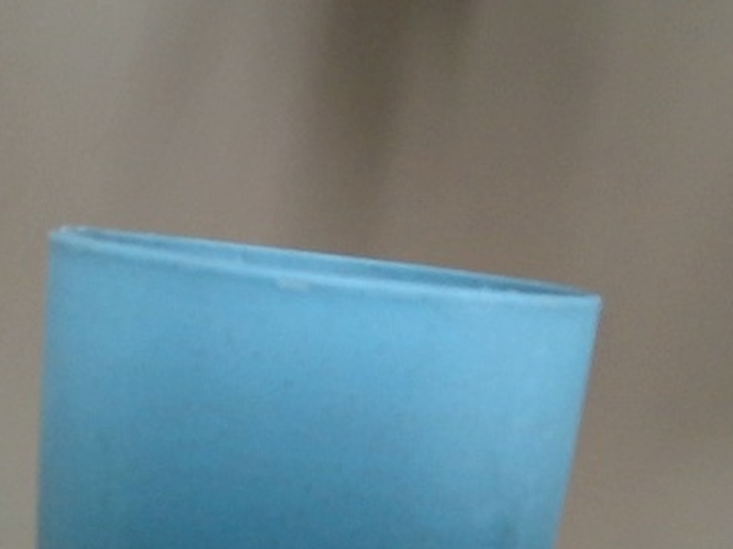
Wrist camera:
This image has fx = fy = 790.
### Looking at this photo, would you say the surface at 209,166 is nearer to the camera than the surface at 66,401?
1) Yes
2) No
2

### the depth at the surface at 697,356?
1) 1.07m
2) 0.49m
2

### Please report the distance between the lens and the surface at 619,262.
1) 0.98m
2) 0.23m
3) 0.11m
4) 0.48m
4

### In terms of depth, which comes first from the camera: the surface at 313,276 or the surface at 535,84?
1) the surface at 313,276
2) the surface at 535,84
1

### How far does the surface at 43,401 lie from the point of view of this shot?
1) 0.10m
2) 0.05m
1

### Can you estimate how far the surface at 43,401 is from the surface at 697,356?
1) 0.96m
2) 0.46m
2

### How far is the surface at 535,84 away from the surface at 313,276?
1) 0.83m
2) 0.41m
2

